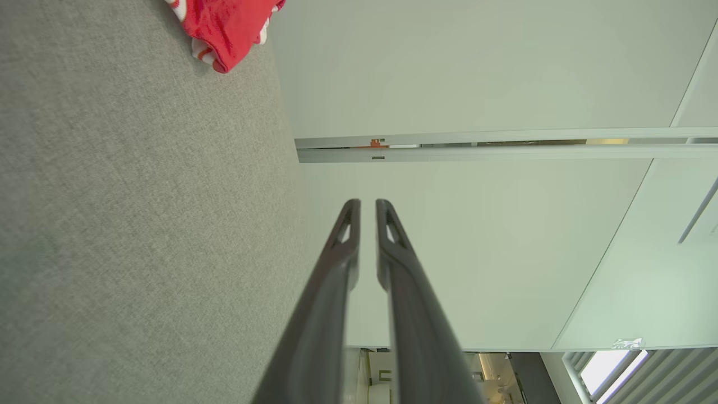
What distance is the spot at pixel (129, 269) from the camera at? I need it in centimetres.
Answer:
Estimated at 14.7 cm.
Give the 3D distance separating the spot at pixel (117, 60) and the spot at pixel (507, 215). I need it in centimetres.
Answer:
That's roughly 92.6 cm.
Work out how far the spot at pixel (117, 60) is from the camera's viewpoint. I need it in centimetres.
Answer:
It's 13.9 cm away.
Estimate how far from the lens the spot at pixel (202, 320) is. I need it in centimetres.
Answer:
20.3 cm.
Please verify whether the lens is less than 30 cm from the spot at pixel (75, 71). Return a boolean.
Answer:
True
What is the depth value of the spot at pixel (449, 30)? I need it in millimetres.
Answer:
The depth is 583 mm.
